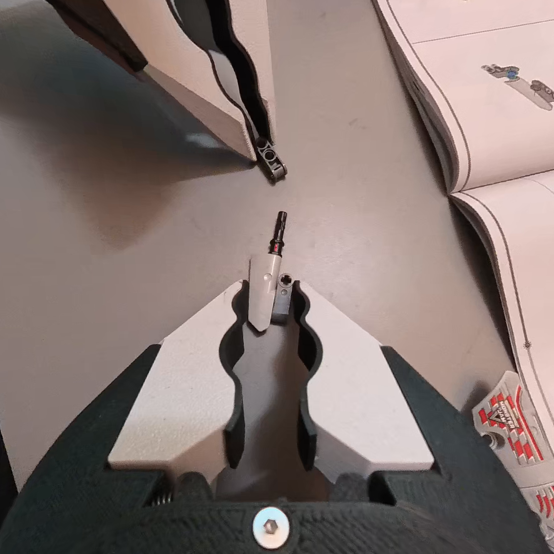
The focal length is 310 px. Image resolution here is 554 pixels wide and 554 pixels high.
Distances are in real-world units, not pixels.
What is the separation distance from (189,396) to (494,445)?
13.6cm

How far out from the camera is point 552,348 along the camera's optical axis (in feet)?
0.49

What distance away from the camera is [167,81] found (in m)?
0.13

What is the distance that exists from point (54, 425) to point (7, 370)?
1.39 inches

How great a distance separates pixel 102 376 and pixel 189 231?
0.270 ft

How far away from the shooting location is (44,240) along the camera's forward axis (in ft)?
0.52

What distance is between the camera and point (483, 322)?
0.15 meters

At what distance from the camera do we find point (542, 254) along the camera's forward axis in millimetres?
152

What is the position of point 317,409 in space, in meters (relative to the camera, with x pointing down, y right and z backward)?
(0.032, 0.009, -0.071)

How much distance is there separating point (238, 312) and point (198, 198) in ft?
0.26

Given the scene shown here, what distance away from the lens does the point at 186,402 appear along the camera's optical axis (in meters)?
0.07

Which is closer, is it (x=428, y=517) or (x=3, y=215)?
(x=428, y=517)

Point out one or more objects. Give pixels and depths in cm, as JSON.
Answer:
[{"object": "connector", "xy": [271, 160], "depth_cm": 17.0}, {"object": "black pin", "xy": [277, 232], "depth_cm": 16.0}]

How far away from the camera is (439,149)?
177 mm

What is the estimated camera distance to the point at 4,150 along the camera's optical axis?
6.82 inches

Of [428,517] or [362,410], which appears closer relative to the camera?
[428,517]

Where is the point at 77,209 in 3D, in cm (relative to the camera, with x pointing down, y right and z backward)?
(-3.4, -10.5, -16.5)

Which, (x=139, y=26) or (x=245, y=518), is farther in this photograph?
(x=139, y=26)
